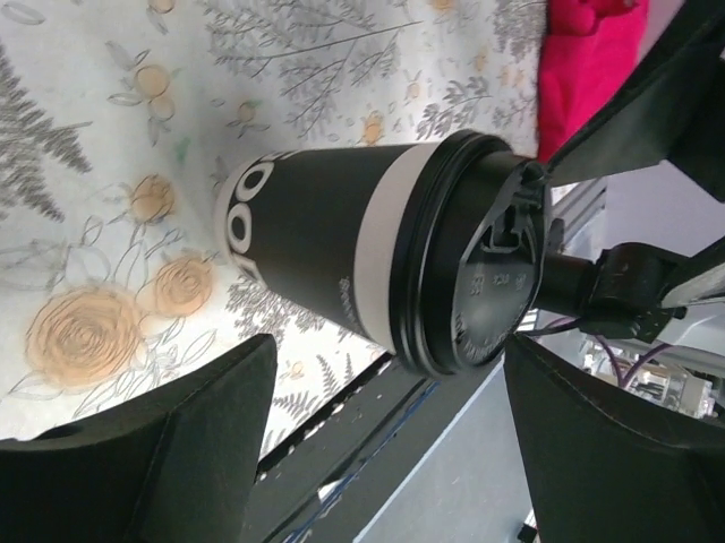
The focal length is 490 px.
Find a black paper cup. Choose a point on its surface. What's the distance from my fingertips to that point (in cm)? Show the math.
Where the fingertips would meet: at (391, 338), depth ≈ 14.9 cm
Black paper cup: at (391, 234), depth ≈ 14.5 cm
Ahead = object depth - fingertip depth = 14.5 - 14.9 = -0.4 cm
Right of the fingertips ≈ 0.0 cm
Down from the fingertips ≈ -3.1 cm
Distance = √(ahead² + right² + down²) = √((-0.4)² + 0.0² + (-3.1)²) = 3.1 cm
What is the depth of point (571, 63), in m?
0.453
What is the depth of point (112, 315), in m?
0.188
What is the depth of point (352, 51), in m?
0.262
